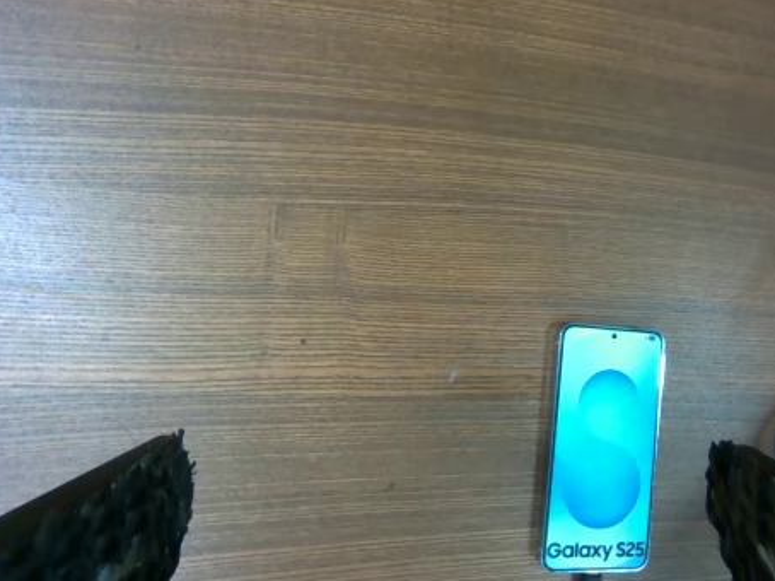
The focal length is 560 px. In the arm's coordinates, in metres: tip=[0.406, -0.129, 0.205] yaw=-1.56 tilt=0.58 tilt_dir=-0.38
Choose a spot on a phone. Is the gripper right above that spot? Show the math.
Phone: pixel (608, 381)
Spot straight below the gripper: (362, 364)
Error right in the picture ≈ 0.147 m
Error up in the picture ≈ -0.012 m
Picture right, in the arm's axes = (cos(yaw), sin(yaw)) = (cos(-1.56), sin(-1.56)) = (0.011, -1.000)
Picture up, in the arm's axes = (-sin(yaw), cos(yaw)) = (1.000, 0.011)
Move = error right × picture right + error up × picture up = 0.147 × (0.011, -1.000) + (-0.012) × (1.000, 0.011) = (-0.010, -0.147) m
Goal = tip + move = (0.406, -0.129) + (-0.010, -0.147) = (0.396, -0.276) m
Distance to move = √((-0.010)² + (-0.147)²) = 0.147 m
Lined up (within 0.02 m)? 0.147 ≥ 0.02, so no
